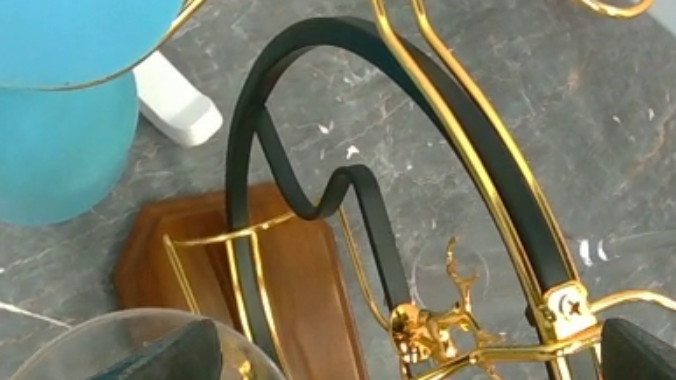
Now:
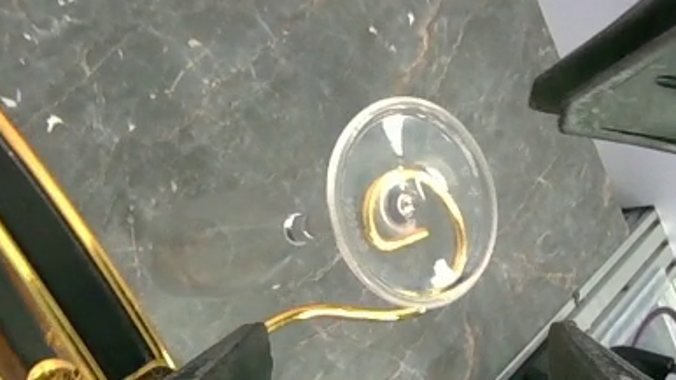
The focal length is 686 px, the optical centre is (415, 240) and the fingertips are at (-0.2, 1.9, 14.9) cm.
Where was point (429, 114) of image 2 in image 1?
out of view
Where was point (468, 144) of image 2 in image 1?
out of view
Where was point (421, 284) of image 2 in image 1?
out of view
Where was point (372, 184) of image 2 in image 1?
out of view
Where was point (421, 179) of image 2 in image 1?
out of view
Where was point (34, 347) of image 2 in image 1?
[397, 292]
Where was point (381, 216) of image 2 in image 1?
out of view
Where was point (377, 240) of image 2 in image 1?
out of view
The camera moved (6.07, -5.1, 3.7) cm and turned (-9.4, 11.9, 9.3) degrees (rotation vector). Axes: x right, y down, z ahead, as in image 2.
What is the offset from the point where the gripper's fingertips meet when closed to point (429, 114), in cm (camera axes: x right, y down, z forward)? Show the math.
Same point in image 1: out of view, so can't triangulate
Depth by eye ≈ 23.1 cm
Right of the camera = (x − centre x) × depth / focal length = (429 − 415) × 23.1 / 686 = 0.5 cm
Down from the camera = (y − centre y) × depth / focal length = (114 − 240) × 23.1 / 686 = -4.2 cm
Offset = (right, down, depth) − fingertips = (0.5, -4.2, 23.1) − (-0.2, 1.9, 14.9) = (0.7, -6.1, 8.2) cm
Is that point where the fingertips would close? no
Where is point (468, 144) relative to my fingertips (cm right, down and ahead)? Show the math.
Same point in image 1: out of view, so can't triangulate
Depth by eye ≈ 24.3 cm
Right of the camera = (x − centre x) × depth / focal length = (468 − 415) × 24.3 / 686 = 1.9 cm
Down from the camera = (y − centre y) × depth / focal length = (144 − 240) × 24.3 / 686 = -3.4 cm
Offset = (right, down, depth) − fingertips = (1.9, -3.4, 24.3) − (-0.2, 1.9, 14.9) = (2.1, -5.3, 9.4) cm
Is that point where the fingertips would close? no
